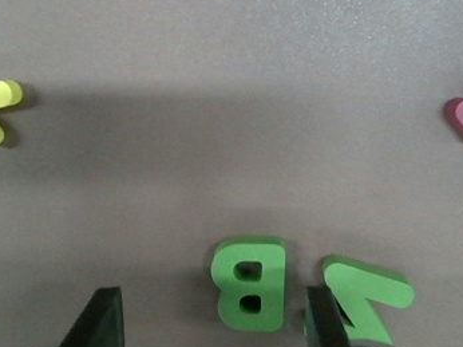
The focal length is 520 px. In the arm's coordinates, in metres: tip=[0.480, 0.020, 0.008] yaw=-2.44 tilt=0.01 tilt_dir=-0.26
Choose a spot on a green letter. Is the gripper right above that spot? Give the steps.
Green letter: at (249, 263)
Going straight down, the gripper lands at: (215, 297)
Offset right in the image ≈ 0.012 m
Offset up in the image ≈ 0.010 m
Image right, in the arm's axes = (cos(yaw), sin(yaw)) = (cos(-2.44), sin(-2.44)) = (-0.764, -0.645)
Image up, in the arm's axes = (-sin(yaw), cos(yaw)) = (0.645, -0.764)
Move = offset right × image right + offset up × image up = 0.012 × (-0.764, -0.645) + 0.010 × (0.645, -0.764) = (-0.003, -0.015) m
Target = tip + move = (0.480, 0.020) + (-0.003, -0.015) = (0.477, 0.005) m
Length of the move = √((-0.003)² + (-0.015)²) = 0.015 m
Lined up (within 0.02 m)? 0.015 < 0.02, so yes
